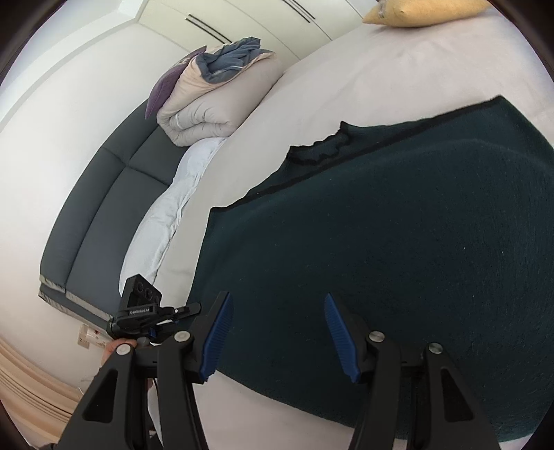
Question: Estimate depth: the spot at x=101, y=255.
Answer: 0.927 m

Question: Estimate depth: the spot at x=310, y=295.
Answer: 0.158 m

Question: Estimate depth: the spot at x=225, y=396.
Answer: 0.176 m

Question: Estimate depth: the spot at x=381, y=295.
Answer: 0.118 m

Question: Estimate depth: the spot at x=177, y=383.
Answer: 0.049 m

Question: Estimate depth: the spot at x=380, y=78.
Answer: 0.260 m

